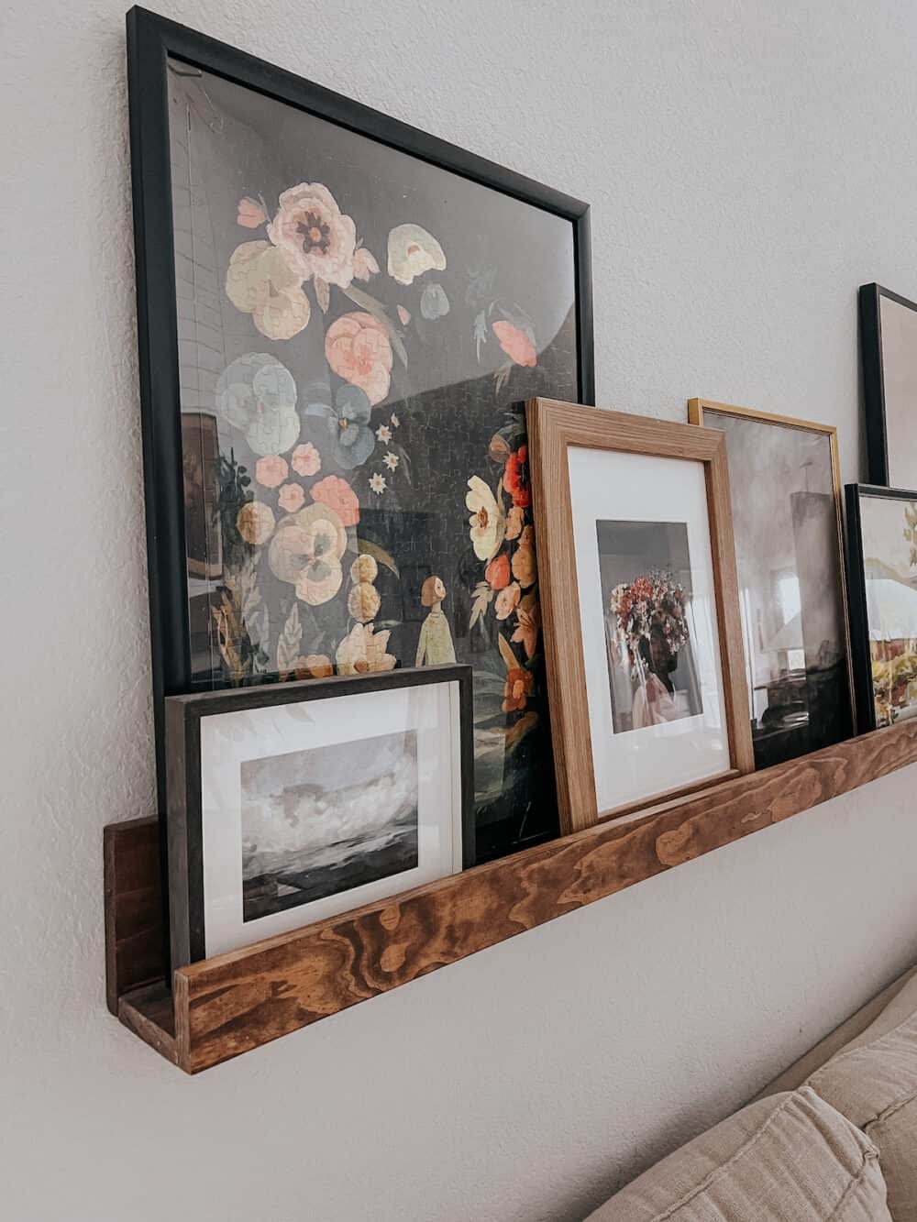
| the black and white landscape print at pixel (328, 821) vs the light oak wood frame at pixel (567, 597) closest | The black and white landscape print. |
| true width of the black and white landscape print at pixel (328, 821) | 15.9 centimetres. |
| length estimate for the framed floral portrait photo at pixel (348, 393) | 66.7 centimetres. |
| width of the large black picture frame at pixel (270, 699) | 24.2 centimetres. |
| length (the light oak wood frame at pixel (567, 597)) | 36.7 centimetres. |
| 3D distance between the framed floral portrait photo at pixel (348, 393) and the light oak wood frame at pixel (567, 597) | 28.4 centimetres. |
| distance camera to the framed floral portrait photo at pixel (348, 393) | 97.0 centimetres. |
